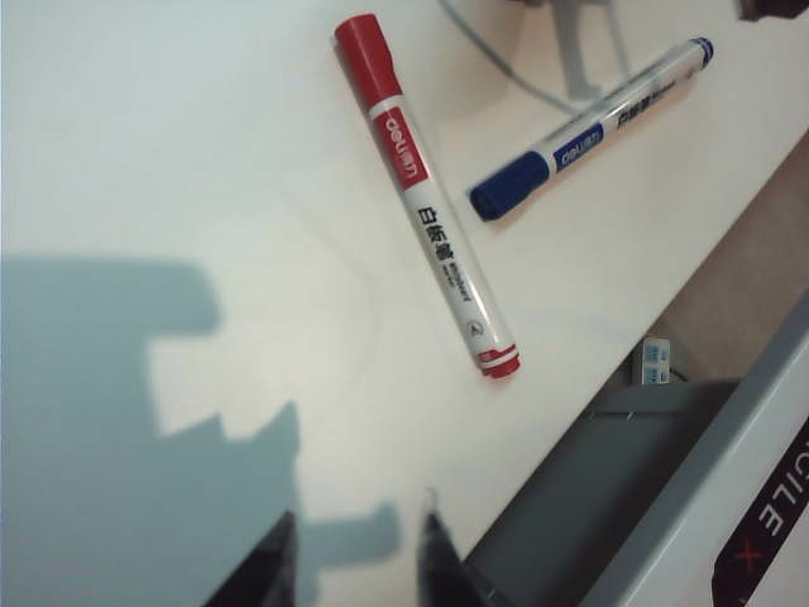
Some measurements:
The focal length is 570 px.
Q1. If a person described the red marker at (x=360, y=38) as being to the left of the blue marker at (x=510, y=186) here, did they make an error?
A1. no

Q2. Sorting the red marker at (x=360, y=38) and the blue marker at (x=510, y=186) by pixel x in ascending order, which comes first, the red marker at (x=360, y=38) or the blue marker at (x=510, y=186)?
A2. the red marker

